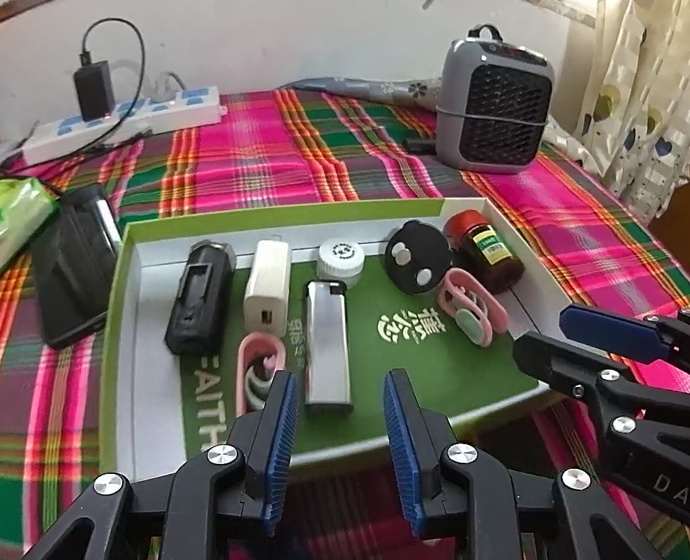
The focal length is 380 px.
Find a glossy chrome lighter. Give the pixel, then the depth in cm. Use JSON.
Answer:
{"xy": [327, 345], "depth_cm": 18.6}

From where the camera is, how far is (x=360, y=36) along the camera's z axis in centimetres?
47.5

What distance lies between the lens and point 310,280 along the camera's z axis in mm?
213

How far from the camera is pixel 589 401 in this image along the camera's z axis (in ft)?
0.349

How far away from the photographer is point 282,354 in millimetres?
169

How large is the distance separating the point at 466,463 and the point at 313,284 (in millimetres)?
149

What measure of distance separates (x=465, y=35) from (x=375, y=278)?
0.502 m

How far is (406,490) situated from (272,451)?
3.2 centimetres

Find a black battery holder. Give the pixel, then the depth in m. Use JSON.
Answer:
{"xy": [199, 305], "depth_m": 0.177}

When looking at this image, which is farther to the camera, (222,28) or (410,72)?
(410,72)

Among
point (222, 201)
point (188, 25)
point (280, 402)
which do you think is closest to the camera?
point (280, 402)

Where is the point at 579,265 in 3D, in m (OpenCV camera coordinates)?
(0.195, -0.012, 0.275)

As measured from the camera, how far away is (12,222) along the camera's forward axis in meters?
0.198

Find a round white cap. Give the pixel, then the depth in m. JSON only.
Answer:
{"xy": [341, 261], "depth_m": 0.215}

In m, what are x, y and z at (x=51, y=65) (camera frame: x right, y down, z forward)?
(-0.421, -0.312, 0.363)

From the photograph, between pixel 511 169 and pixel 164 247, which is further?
pixel 511 169

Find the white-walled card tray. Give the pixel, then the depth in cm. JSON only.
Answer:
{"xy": [124, 332], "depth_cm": 16.5}

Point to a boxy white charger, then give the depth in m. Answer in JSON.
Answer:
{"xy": [267, 286], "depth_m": 0.176}

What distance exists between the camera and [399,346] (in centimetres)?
20.1

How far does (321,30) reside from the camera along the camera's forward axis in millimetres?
457

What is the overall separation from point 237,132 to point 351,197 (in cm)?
17.1

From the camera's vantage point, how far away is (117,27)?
0.369m
